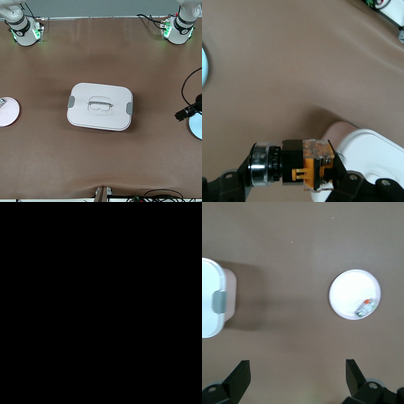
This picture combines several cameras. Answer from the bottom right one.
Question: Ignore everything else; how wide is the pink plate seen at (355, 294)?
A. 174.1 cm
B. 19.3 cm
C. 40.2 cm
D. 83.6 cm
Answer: B

